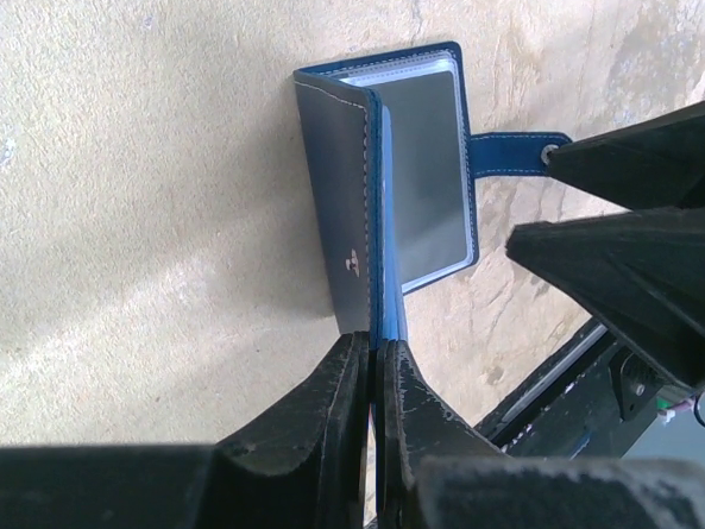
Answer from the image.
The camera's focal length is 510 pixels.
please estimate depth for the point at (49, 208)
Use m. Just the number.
0.16
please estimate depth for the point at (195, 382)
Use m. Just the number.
0.20
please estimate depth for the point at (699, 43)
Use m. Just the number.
0.32
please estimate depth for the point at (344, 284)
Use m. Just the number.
0.21
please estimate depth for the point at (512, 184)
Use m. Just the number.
0.26
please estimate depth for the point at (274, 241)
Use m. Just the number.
0.20
